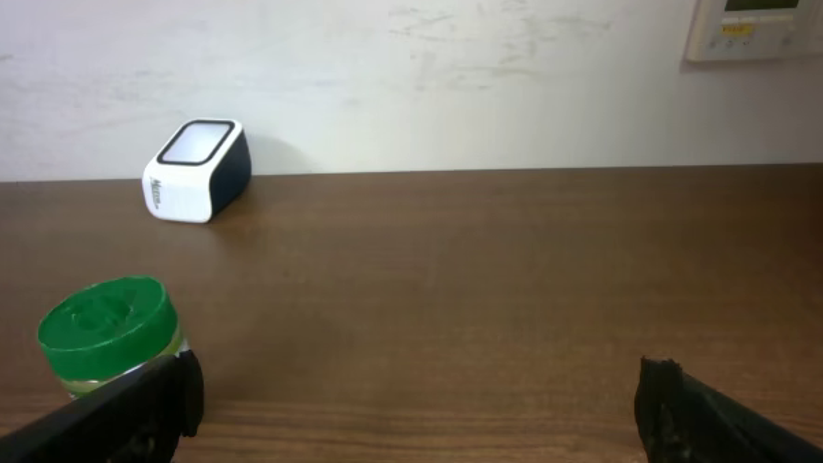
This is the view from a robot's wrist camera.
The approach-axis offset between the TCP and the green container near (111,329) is 12.2 centimetres.
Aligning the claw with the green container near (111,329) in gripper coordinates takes 16.3 centimetres left and 8.4 centimetres down.
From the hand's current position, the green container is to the left.
